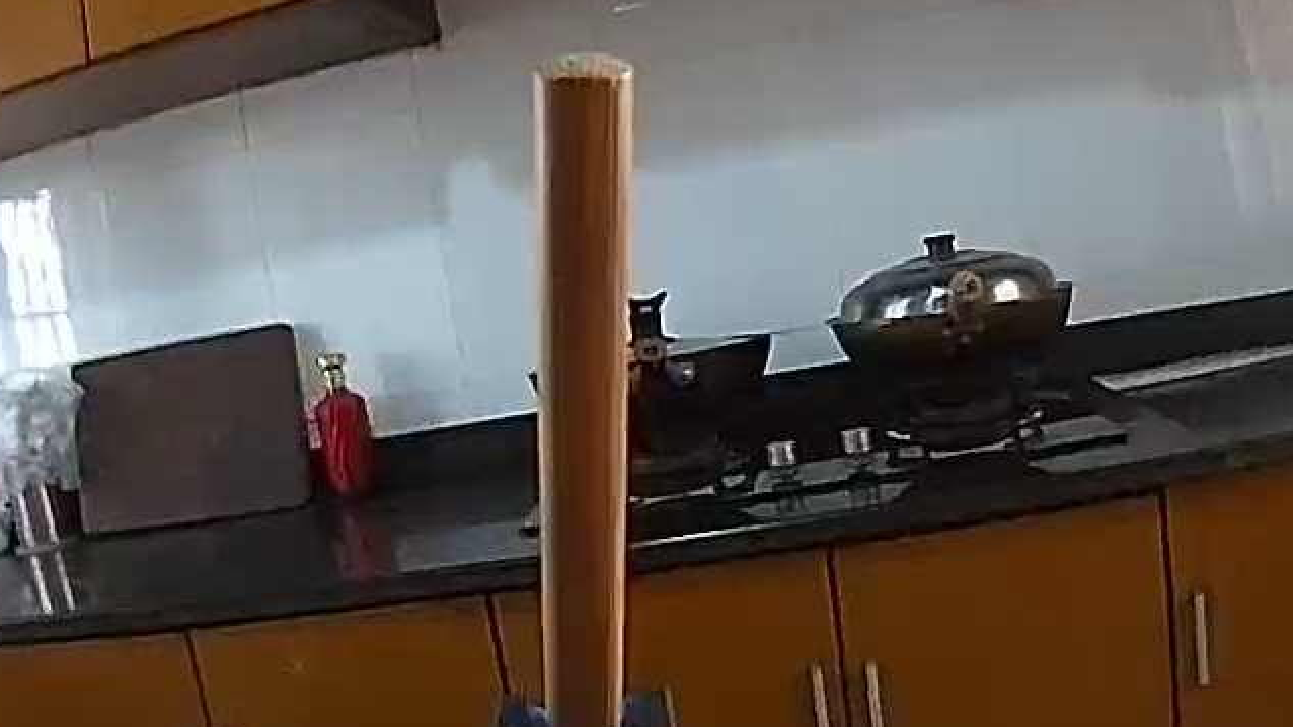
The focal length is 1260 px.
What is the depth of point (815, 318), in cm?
186.7
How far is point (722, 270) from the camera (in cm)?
188.4
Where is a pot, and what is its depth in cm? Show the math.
Pixel: (963, 304)
Opposite edges: (844, 302), (1069, 302)
Apparent size = 1069 - 844 = 225 px
Physical size ~ 28.6 cm
Distance from the camera = focal length * physical size / apparent size = 1260 * 28.6 / 225 = 160.2 cm
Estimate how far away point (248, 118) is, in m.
1.99
